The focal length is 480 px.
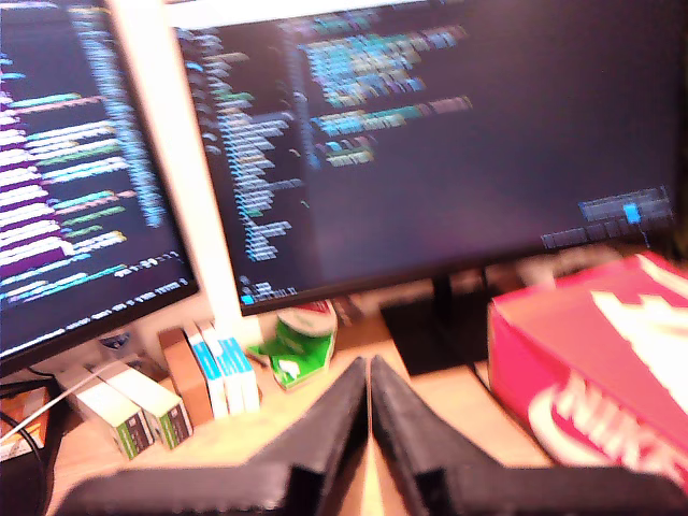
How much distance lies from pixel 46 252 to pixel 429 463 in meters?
0.499

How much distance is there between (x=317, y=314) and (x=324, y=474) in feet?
1.882

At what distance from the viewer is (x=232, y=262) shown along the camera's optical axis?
0.535 metres

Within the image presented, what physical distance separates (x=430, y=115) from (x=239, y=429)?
404 mm

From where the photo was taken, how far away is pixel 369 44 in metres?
0.493

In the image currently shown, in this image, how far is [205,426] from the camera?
1.823 ft

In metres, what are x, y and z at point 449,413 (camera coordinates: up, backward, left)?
(-0.160, -0.534, -0.103)

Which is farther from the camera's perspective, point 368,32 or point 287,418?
point 287,418

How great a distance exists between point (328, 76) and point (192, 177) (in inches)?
7.79

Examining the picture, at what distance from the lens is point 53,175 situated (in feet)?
1.511

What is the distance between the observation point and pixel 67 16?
44.7 centimetres

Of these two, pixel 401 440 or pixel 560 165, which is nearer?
pixel 401 440

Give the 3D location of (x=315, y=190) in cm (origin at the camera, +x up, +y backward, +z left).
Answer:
(8.4, -52.6, 4.4)

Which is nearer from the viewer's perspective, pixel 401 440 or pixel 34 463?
pixel 401 440

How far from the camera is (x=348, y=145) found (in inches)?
20.38

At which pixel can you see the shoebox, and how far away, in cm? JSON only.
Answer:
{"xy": [592, 364], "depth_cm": 40.6}

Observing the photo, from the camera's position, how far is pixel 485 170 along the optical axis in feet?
1.796

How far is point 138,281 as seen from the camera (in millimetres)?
541
